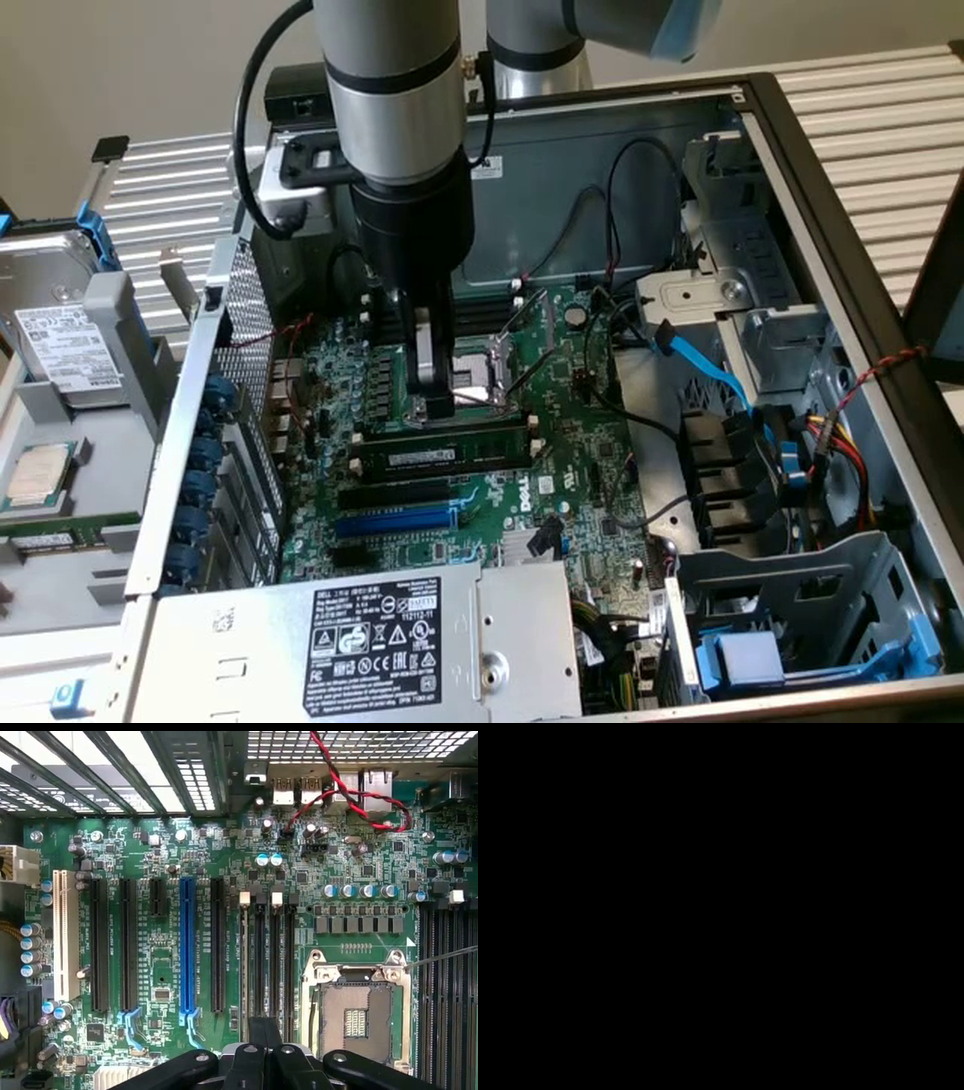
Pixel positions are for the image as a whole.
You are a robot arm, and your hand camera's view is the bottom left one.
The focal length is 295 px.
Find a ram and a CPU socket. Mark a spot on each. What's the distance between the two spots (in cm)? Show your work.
Ram: pixel (244, 964), depth: about 20.3 cm
CPU socket: pixel (358, 1011), depth: about 20.4 cm
Offset across the image: about 8.6 cm
Depth offset = 20.4 - 20.3 = 0.1 cm
Straight-line distance = sqrt(offset across the image^2 + depth offset^2) = sqrt(8.6^2 + 0.1^2) = 8.6 cm
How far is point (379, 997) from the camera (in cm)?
20.2
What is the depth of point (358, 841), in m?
0.199
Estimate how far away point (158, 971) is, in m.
0.205
